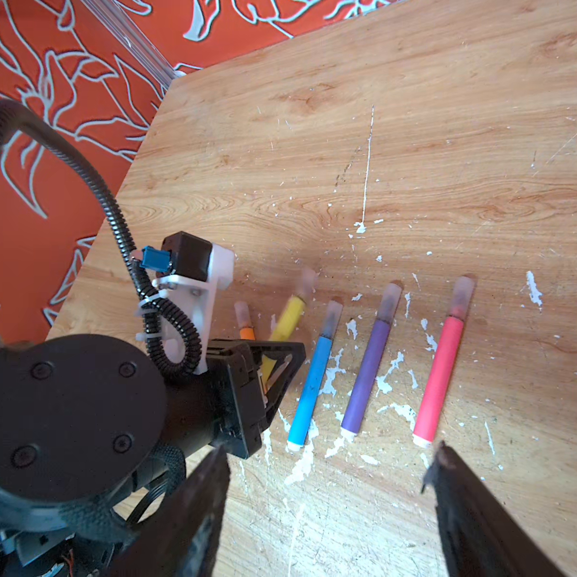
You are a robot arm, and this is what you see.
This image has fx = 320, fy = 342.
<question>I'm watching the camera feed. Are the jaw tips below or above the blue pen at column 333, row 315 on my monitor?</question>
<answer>below</answer>
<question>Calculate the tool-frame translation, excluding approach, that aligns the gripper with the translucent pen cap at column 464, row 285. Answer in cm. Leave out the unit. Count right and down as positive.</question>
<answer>(11.8, 4.2)</answer>
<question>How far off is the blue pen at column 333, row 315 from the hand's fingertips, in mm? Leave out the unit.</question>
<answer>235</answer>
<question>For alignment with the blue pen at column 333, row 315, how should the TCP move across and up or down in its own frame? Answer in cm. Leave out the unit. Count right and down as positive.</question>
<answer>(0.6, 9.1)</answer>
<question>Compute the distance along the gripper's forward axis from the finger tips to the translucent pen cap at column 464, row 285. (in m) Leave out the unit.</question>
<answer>0.183</answer>
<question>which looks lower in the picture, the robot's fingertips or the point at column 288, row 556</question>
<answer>the point at column 288, row 556</answer>
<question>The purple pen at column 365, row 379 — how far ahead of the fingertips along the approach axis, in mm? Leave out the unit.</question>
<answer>155</answer>
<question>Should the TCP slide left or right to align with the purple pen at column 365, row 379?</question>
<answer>right</answer>
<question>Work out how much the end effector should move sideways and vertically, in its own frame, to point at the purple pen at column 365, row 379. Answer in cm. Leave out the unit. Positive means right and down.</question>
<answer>(3.3, 11.4)</answer>
